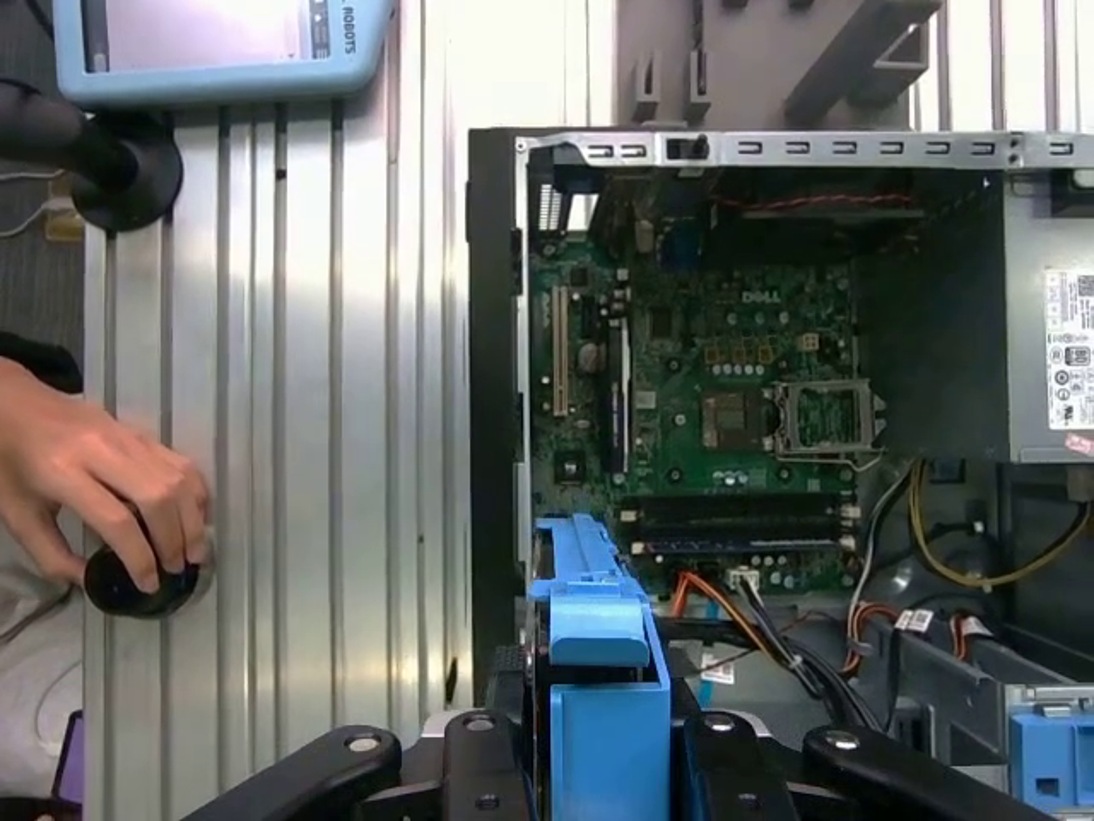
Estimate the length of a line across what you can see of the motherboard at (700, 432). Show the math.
Actual size: about 20.4 cm
Edge pixels: (700, 264), (700, 567)
Apparent size = 567 - 264 = 303 px
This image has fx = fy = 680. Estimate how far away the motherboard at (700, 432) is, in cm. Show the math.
Depth = focal length * actual size / apparent size = 680 * 20.4 / 303 = 45.8 cm
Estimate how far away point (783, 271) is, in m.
0.465
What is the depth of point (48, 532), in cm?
42.2
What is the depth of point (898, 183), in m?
0.324
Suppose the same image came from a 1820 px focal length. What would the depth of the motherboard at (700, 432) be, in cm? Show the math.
Depth = focal length * actual size / apparent size = 1820 * 20.4 / 303 = 122.5 cm
